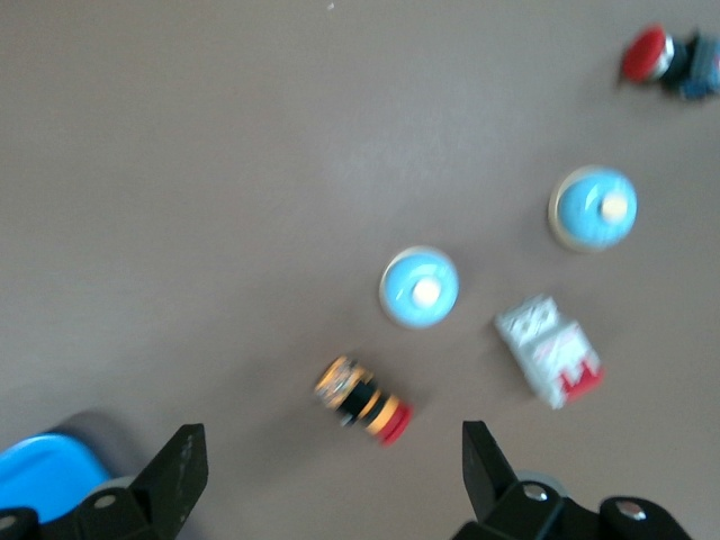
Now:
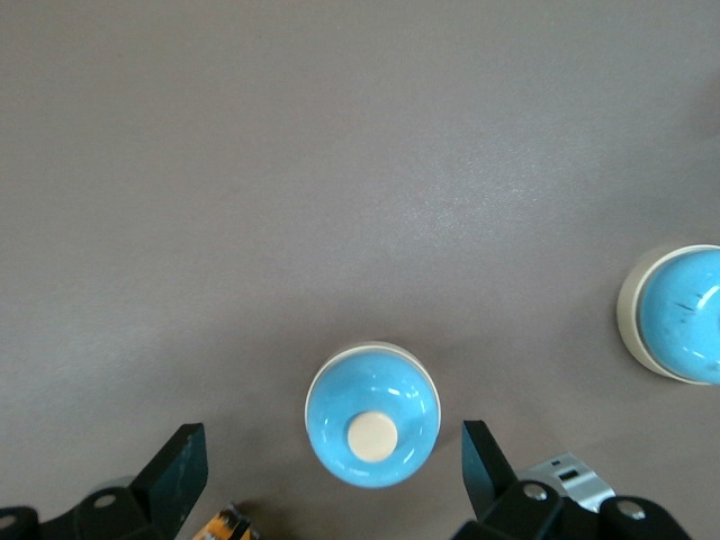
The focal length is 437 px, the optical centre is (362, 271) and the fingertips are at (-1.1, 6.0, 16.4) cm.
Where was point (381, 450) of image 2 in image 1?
[431, 299]
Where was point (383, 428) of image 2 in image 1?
[431, 287]
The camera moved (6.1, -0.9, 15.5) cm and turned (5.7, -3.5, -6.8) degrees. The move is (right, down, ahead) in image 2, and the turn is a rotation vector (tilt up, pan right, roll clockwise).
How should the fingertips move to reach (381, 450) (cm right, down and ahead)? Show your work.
Same point in image 1: (431, 299)
Lens distortion: small
With the camera's turn undone = (431, 299) rotated by (-5.7, 3.5, 6.8) degrees = (453, 353)
Shift in y = 353 - 450 = -97 px
Pixels from centre = 353 - 271 = 82 px
Depth = (focal length × move down - pixels from centre × move ahead) / shift = (437 × (-0.9) - 82 × 15.5) / (-97) = (-393.3 - 1271) / (-97) = -1664.3 / (-97) = 17.2 cm
Right of the camera = (x - centre x) × depth / focal length = (381 - 362) × 17.2 / 437 = 0.7 cm
Down from the camera = (y - centre y) × depth / focal length = (450 - 271) × 17.2 / 437 = 7.0 cm
From the fingertips = (right, down, depth) - fingertips = (0.7, 7.0, 17.2) - (-1.1, 6.0, 16.4) = (1.8, 1.0, 0.8) cm
Between the fingers? maybe
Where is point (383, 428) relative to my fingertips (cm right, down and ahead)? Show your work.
Same point in image 1: (431, 287)
Lens distortion: small
With the camera's turn undone = (431, 287) rotated by (-5.7, 3.5, 6.8) degrees = (454, 341)
Shift in y = 341 - 428 = -87 px
Pixels from centre = 341 - 271 = 70 px
Depth = (focal length × move down - pixels from centre × move ahead) / shift = (437 × (-0.9) - 70 × 15.5) / (-87) = (-393.3 - 1085) / (-87) = -1478.3 / (-87) = 17.0 cm
Right of the camera = (x - centre x) × depth / focal length = (383 - 362) × 17.0 / 437 = 0.8 cm
Down from the camera = (y - centre y) × depth / focal length = (428 - 271) × 17.0 / 437 = 6.1 cm
From the fingertips = (right, down, depth) - fingertips = (0.8, 6.1, 17.0) - (-1.1, 6.0, 16.4) = (1.9, 0.1, 0.6) cm
Between the fingers? yes
